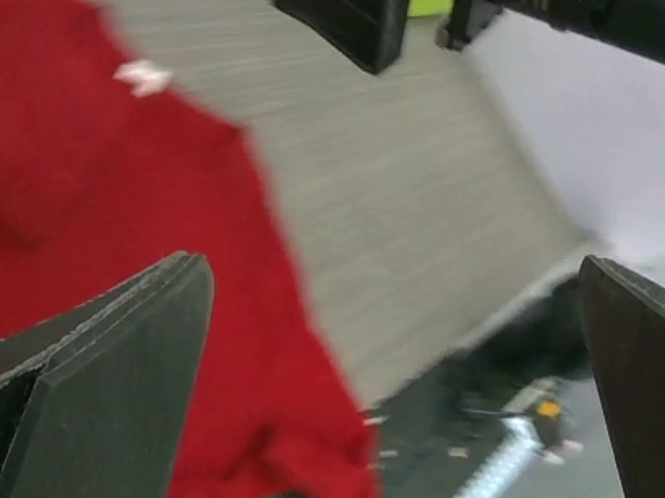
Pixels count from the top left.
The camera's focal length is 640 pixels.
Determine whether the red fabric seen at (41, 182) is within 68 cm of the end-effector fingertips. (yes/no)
yes
